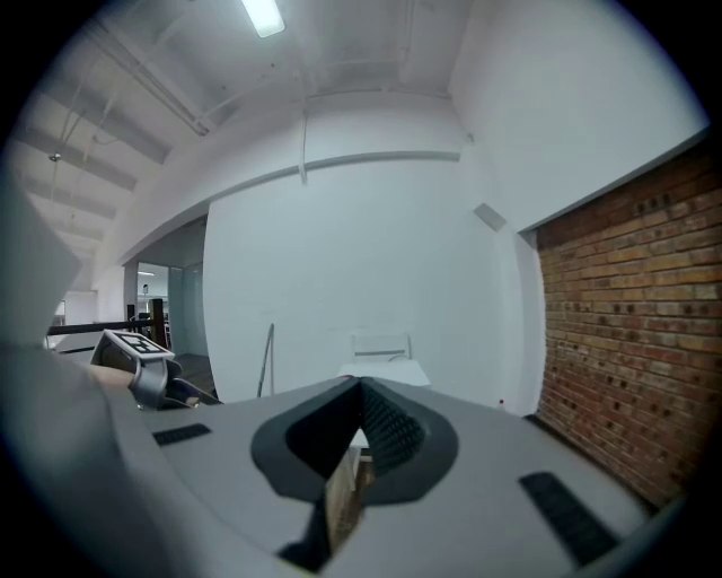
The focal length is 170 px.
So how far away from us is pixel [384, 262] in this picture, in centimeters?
106.3
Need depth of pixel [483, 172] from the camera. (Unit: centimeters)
95.2
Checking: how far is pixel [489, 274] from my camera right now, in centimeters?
101.2
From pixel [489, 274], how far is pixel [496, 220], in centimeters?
38.1
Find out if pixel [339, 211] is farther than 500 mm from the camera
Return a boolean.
true
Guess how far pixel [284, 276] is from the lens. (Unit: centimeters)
110.8
